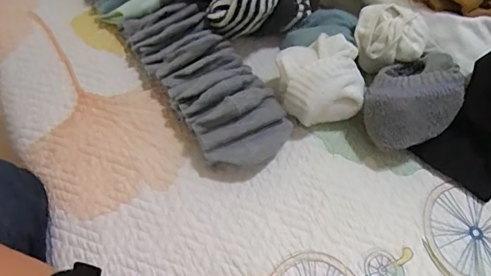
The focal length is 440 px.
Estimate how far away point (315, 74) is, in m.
0.411
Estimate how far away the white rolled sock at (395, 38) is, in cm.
45.3
